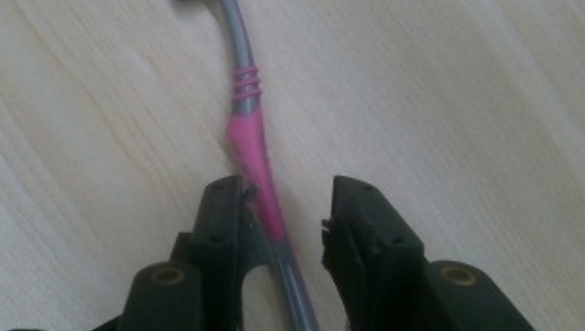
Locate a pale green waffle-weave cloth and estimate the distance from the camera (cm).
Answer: no pale green waffle-weave cloth in this image
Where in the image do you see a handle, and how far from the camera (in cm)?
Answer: [254, 139], 12.9 cm
